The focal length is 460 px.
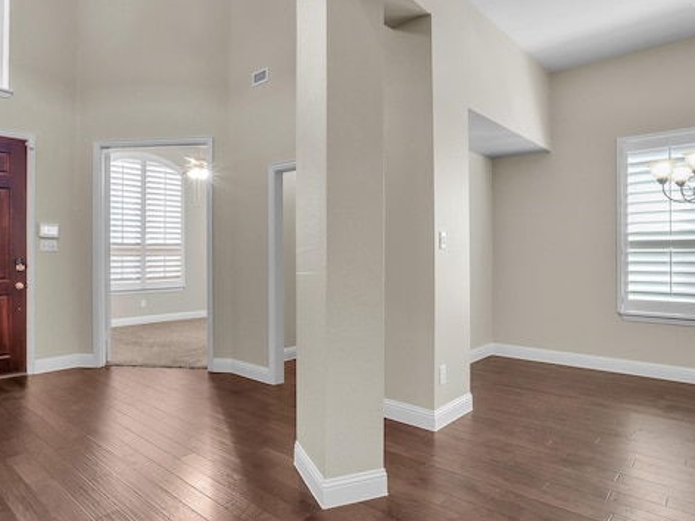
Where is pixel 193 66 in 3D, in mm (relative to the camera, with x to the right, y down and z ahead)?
(-1654, -2074, 4711)

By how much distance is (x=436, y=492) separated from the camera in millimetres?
2440

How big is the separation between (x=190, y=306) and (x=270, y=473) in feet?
20.9

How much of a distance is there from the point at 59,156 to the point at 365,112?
3.90 metres

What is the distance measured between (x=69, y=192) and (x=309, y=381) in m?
3.87

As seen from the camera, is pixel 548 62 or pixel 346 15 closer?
pixel 346 15

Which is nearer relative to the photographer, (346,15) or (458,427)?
(346,15)

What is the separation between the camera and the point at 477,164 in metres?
5.59

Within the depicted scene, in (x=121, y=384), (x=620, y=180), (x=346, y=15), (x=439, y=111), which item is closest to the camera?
(x=346, y=15)

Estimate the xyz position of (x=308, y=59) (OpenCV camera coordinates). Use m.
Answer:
(-0.22, -1.10, 2.46)

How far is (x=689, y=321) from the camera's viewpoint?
15.4ft

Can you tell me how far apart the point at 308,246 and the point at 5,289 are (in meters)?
3.71

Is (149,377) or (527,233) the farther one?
(527,233)

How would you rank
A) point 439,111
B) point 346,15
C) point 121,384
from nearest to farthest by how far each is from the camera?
1. point 346,15
2. point 439,111
3. point 121,384

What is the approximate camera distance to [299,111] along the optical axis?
102 inches

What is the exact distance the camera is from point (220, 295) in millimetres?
4693

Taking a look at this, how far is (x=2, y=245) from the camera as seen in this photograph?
4.27 meters

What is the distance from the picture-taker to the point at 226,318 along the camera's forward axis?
472cm

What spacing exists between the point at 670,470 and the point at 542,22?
3621mm

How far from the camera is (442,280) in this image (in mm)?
3405

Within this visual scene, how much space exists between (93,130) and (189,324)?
3.92 m

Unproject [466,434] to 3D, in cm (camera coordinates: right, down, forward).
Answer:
(80, 120, 325)

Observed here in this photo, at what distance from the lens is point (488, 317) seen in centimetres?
584
